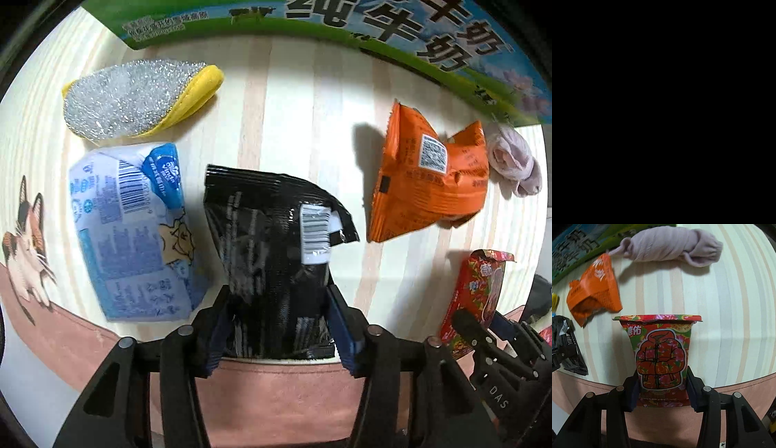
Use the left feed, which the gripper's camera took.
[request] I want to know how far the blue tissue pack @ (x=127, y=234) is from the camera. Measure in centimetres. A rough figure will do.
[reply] About 8 centimetres.
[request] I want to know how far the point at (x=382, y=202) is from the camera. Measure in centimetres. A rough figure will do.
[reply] About 10 centimetres.
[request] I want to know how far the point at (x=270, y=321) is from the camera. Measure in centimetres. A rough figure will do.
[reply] About 9 centimetres.
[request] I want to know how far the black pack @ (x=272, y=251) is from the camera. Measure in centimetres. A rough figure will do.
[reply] About 8 centimetres.
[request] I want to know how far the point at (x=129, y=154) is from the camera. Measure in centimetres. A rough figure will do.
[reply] About 7 centimetres.
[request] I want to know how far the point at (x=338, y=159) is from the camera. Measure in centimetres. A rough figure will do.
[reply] About 10 centimetres.
